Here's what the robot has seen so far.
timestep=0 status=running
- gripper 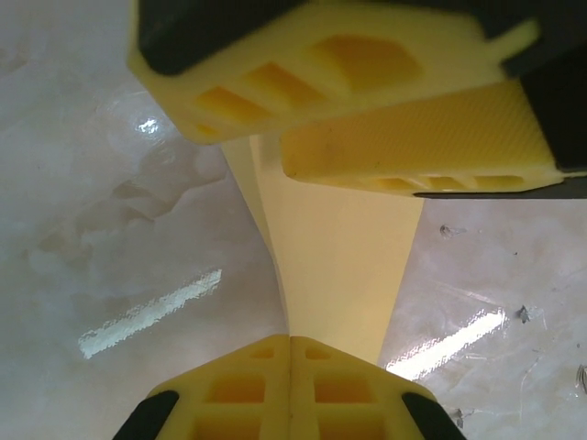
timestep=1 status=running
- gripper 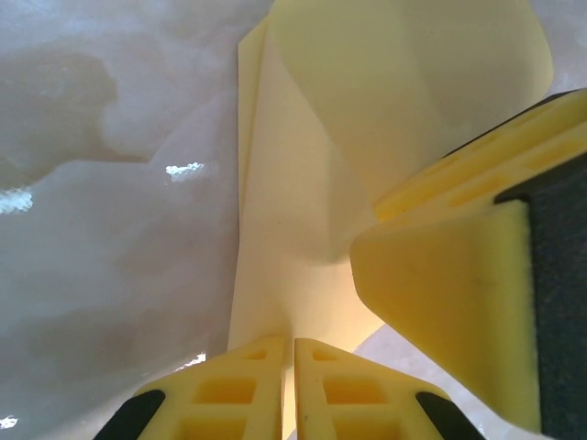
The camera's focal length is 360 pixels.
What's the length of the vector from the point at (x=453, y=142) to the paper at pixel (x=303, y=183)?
around 6.7 cm
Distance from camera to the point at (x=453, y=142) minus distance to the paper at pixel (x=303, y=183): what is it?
around 2.8 cm
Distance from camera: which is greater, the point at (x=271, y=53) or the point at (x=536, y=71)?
the point at (x=536, y=71)
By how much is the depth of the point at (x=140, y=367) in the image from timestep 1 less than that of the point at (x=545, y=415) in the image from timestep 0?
7.0 cm
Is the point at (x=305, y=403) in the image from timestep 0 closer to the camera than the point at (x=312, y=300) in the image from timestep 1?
yes
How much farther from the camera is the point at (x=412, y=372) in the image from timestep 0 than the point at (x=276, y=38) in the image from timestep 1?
6.2 cm
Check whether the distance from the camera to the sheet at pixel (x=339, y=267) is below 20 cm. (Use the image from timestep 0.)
yes
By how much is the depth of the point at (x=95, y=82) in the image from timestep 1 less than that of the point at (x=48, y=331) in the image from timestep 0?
6.5 cm
